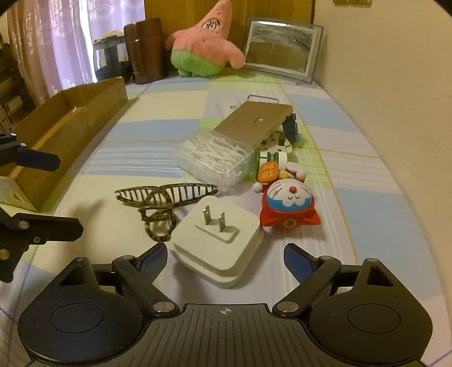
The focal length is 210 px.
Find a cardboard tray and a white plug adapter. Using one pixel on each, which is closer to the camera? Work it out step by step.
Cardboard tray: at (65, 124), depth ≈ 24.0 cm
White plug adapter: at (217, 240), depth ≈ 15.4 cm
Compare the depths: 15.4 < 24.0
Closer: white plug adapter
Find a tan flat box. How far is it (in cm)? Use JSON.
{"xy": [257, 123], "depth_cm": 25.4}
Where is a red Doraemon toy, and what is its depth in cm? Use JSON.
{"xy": [288, 203], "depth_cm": 16.1}
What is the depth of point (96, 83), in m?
0.39
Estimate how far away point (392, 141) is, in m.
0.24
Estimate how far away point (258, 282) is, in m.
0.16
